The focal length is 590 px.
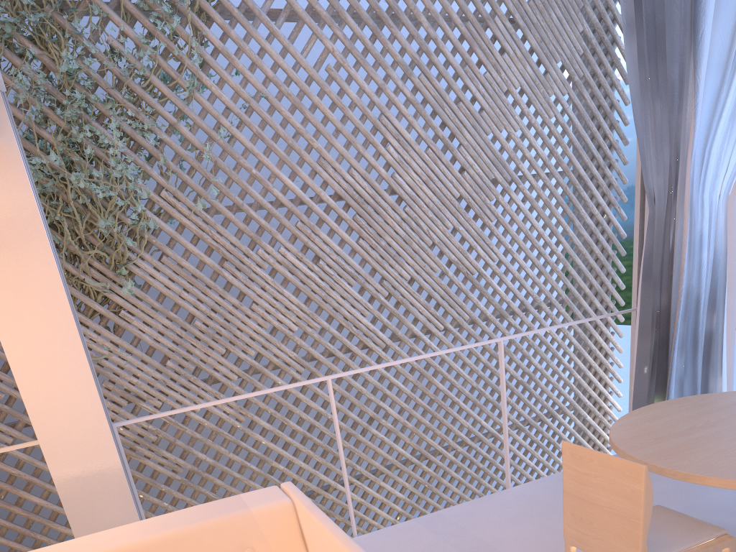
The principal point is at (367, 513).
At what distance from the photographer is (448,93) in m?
3.25

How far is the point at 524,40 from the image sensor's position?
3375 millimetres

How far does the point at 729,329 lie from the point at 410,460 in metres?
2.15

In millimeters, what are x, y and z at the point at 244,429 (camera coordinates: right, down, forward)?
(-654, -448, 3139)

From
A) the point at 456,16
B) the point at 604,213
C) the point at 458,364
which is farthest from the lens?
the point at 458,364

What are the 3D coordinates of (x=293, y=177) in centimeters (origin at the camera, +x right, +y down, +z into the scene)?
(-37, -168, 297)

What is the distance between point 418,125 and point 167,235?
177 cm

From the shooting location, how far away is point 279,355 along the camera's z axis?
3127 millimetres

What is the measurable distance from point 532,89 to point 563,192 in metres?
0.63

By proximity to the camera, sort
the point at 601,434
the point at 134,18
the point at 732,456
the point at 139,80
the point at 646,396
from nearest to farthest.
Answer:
the point at 732,456, the point at 646,396, the point at 134,18, the point at 139,80, the point at 601,434

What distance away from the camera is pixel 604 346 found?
169 inches

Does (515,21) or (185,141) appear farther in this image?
(515,21)

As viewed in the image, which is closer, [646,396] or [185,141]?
[646,396]

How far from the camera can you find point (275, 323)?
3.06 meters

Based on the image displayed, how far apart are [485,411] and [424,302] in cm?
86

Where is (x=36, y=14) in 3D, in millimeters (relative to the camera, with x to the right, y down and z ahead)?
(-1345, -2027, 2398)

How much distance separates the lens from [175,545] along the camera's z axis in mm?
1108

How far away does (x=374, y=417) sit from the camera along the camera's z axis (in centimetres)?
352

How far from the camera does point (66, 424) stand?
1309 millimetres

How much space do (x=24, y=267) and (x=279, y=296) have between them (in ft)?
6.42

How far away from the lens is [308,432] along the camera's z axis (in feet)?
11.1

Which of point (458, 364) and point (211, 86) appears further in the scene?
point (458, 364)

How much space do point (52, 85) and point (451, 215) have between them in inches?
79.4
